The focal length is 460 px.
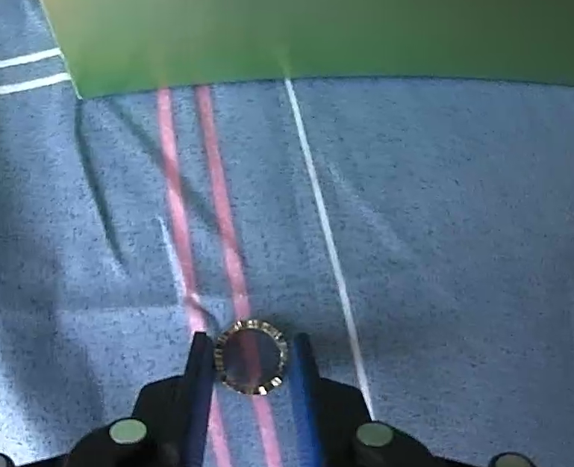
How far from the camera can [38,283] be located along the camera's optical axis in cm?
12.6

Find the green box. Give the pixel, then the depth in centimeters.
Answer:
(353, 2), 12.7 centimeters

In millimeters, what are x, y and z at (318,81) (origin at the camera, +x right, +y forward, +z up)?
(12, 165, 57)

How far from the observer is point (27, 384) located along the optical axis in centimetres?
11.5

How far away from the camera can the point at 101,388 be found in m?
0.121

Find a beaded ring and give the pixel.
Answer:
(250, 369)

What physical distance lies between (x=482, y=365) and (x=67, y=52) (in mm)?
168

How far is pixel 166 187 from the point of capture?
0.468 feet

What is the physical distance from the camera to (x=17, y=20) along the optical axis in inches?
6.06

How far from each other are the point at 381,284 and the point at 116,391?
8.7 centimetres

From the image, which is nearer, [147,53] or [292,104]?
[147,53]

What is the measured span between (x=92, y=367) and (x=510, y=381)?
13.6cm

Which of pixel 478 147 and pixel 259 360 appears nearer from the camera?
pixel 259 360

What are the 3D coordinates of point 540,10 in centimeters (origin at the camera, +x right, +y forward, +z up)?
(9.3, 13.3, 7.9)

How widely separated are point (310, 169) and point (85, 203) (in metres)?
0.074

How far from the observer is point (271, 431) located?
12.5 cm

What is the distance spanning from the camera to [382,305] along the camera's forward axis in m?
0.142

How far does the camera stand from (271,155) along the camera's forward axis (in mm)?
152

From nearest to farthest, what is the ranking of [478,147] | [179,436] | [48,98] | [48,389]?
1. [179,436]
2. [48,389]
3. [48,98]
4. [478,147]
